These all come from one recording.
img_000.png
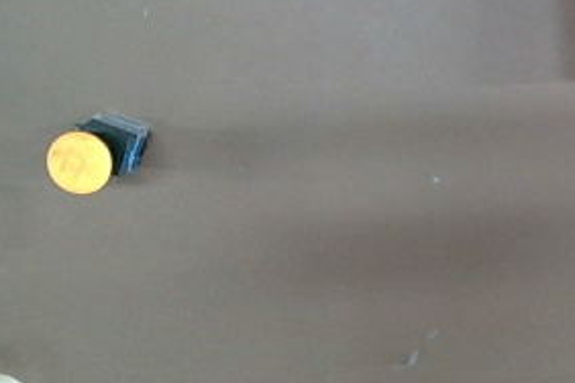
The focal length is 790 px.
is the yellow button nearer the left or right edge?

left

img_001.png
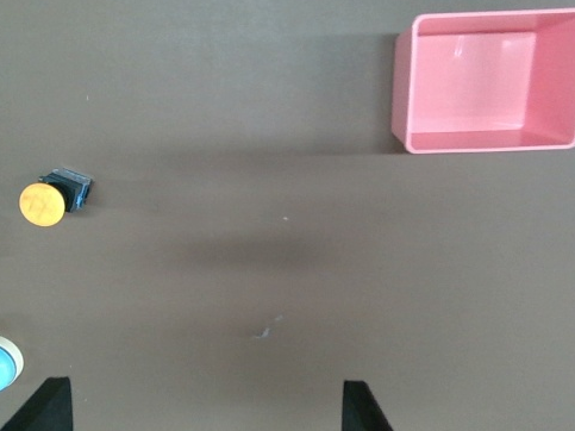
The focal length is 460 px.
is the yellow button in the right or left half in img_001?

left

